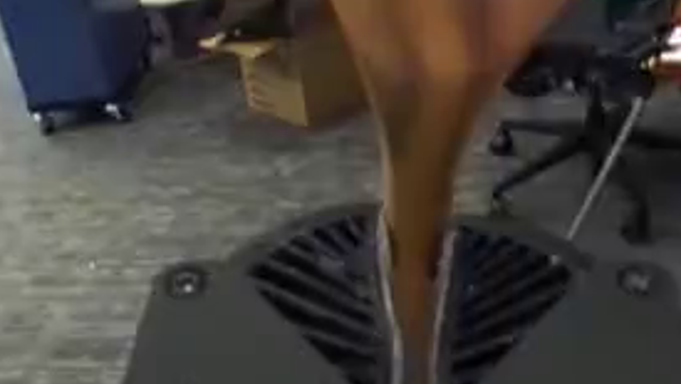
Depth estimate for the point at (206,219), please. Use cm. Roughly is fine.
270
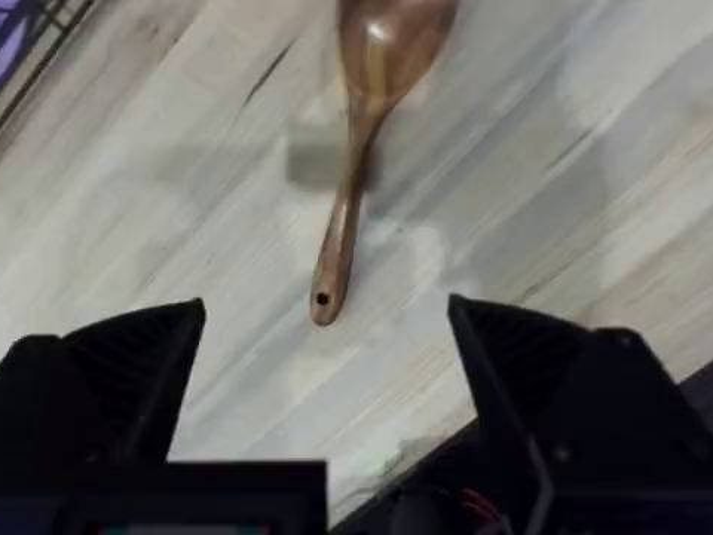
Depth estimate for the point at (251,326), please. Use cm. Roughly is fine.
40
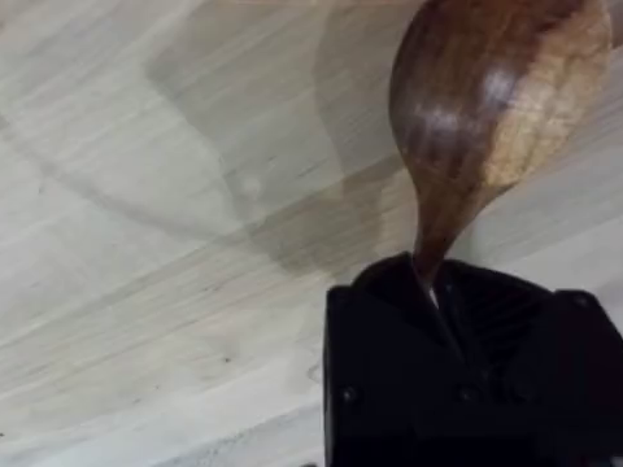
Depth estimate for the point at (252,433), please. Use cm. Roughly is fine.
33
